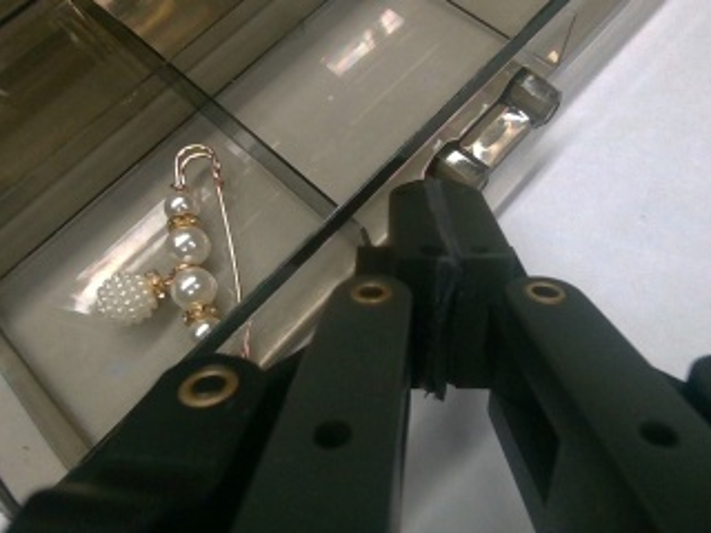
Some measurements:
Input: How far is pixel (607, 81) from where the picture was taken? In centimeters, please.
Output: 12.0 centimeters.
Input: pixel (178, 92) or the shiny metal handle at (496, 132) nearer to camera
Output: The shiny metal handle at (496, 132).
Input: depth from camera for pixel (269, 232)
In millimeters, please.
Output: 121 millimeters.
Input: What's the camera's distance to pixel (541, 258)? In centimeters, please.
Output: 10.7 centimeters.
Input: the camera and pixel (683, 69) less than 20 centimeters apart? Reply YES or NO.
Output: YES.
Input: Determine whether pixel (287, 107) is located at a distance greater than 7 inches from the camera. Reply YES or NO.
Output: NO.
